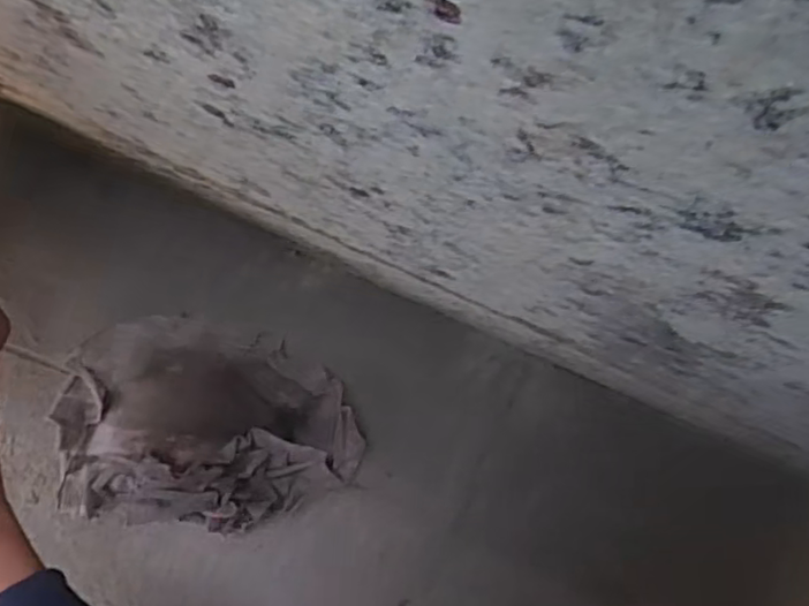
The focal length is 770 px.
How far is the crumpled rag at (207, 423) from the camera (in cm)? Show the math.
Endpoints: (51, 409), (366, 443)
True size ≈ 17.6 cm
Size in the image = sqrt((366 - 51)^2 + (443 - 409)^2) = 317 px
Depth = focal length * true size / size in the image = 770 * 17.6 / 317 = 42.8 cm
